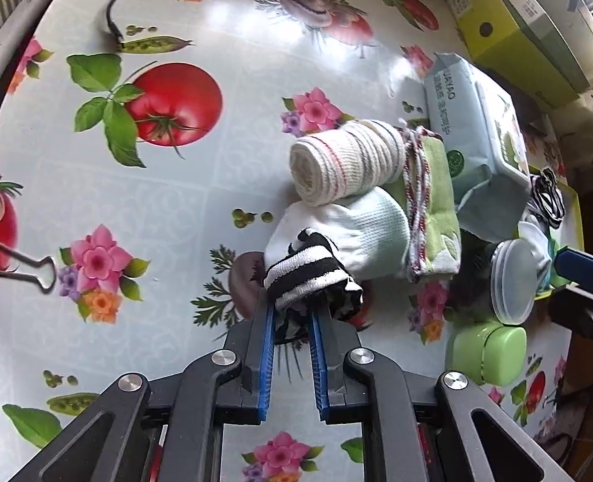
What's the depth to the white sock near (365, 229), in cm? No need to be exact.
17cm

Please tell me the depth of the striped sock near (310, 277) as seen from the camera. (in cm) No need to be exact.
11cm

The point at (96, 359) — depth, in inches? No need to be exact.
6in

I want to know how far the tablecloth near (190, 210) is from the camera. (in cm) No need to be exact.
18cm

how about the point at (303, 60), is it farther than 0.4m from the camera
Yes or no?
no

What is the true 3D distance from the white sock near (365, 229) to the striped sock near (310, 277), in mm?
80mm

